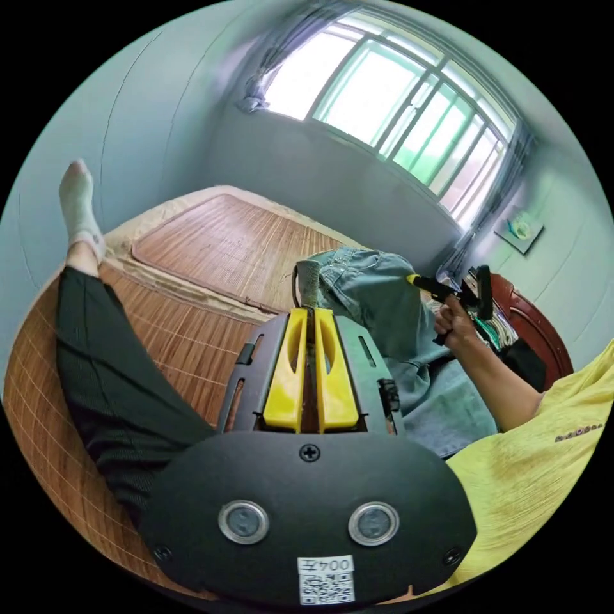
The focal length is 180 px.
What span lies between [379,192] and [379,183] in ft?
0.280

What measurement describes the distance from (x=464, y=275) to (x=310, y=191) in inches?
82.69

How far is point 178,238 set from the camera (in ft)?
1.366

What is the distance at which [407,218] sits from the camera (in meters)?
1.610

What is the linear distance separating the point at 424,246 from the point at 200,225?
2214 millimetres

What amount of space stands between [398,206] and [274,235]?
1.569 metres

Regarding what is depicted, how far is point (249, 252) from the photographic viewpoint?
540 millimetres

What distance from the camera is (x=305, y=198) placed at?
1.512 metres

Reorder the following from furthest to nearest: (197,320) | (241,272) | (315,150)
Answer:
(315,150) → (241,272) → (197,320)

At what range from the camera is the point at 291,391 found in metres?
0.071

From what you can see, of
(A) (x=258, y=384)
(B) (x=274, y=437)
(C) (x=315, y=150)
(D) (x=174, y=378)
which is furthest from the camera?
(C) (x=315, y=150)

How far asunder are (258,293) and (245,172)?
1612mm

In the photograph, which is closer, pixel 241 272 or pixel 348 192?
pixel 241 272

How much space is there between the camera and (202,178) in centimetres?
130.3

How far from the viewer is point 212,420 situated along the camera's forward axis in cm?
24.2

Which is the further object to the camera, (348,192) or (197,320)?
(348,192)

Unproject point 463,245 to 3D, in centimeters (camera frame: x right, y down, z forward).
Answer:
(191.3, -82.7, 164.4)

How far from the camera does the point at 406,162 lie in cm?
133.0

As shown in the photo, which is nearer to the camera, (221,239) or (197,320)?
(197,320)

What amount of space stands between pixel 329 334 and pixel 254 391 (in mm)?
52

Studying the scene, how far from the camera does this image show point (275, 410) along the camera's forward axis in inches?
2.50

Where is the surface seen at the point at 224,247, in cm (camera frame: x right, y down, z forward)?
(-25.5, -19.6, 49.5)

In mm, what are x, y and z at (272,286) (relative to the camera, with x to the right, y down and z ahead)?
(-100, -71, 483)
